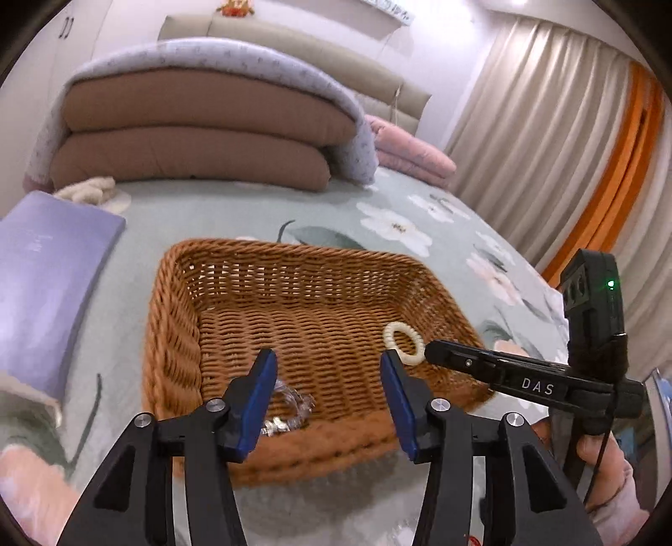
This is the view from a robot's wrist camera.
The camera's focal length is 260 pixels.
Comparing the spot at pixel (465, 321) with the spot at pixel (226, 131), the object at greater depth is the spot at pixel (226, 131).
A string stretched from the spot at pixel (311, 75) to the spot at pixel (499, 307) would measure sixty-three centimetres.
Of the spot at pixel (292, 491) and the spot at pixel (311, 75), the one sitting further away is the spot at pixel (311, 75).
The spot at pixel (499, 307) lies at roughly forty-eight centimetres from the camera.
